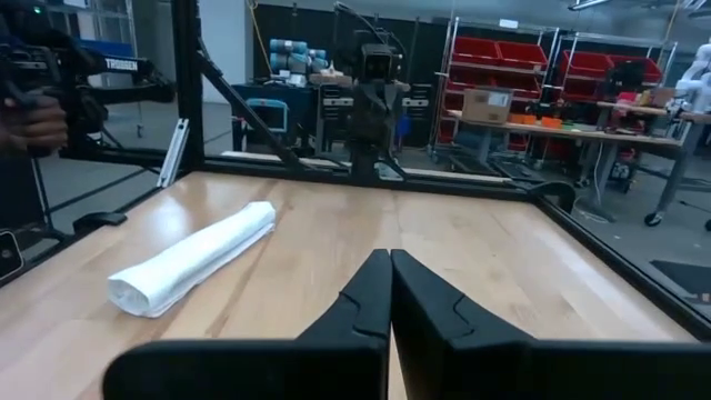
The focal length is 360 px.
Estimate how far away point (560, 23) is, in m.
3.528
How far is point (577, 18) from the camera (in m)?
3.516
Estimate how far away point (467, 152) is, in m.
3.283
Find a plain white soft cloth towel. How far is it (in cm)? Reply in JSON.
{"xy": [149, 287], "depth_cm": 32.6}
